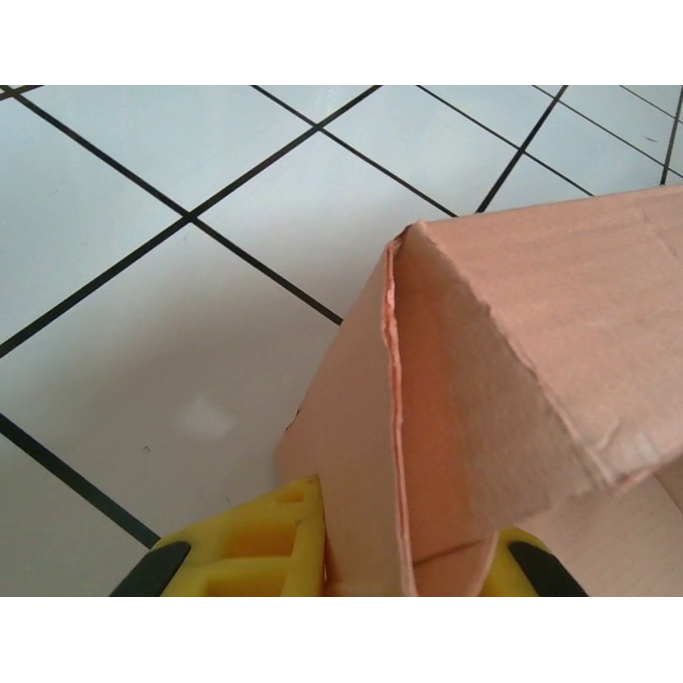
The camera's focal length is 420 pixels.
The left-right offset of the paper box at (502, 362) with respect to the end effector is 0.021 m right.
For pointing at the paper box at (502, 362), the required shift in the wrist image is up.
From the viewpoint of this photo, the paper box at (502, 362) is 0.059 m away.
